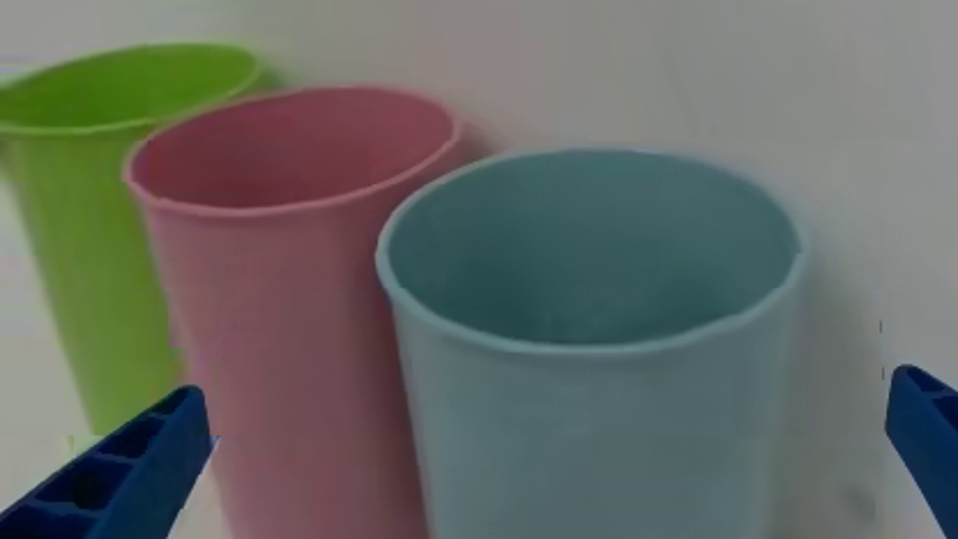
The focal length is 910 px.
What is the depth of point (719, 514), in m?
0.325
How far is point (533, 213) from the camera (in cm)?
43.1
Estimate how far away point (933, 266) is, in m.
0.382
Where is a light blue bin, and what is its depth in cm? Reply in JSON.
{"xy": [597, 443], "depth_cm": 29.7}
